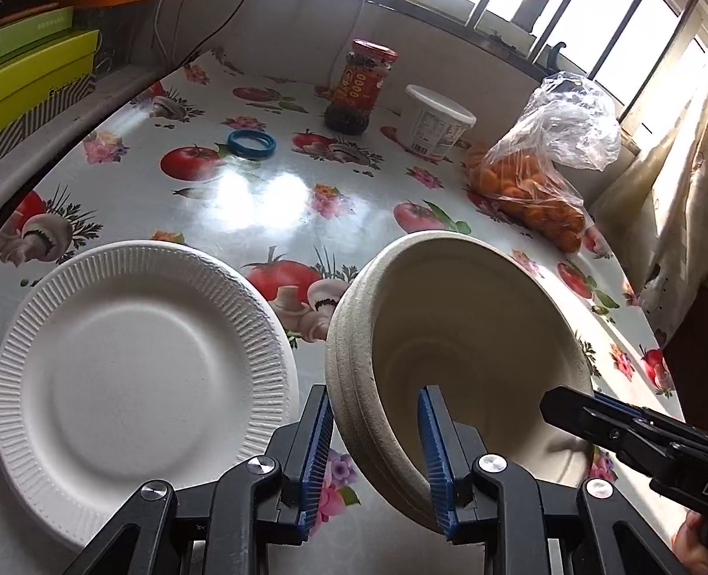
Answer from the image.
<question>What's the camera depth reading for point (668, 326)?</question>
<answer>55.1 cm</answer>
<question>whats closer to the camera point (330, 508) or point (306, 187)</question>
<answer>point (330, 508)</answer>
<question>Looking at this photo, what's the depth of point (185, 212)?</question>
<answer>27.2 cm</answer>
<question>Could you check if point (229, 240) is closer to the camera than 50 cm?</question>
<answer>yes</answer>
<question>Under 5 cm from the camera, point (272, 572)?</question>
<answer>no</answer>
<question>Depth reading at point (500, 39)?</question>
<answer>54.3 cm</answer>
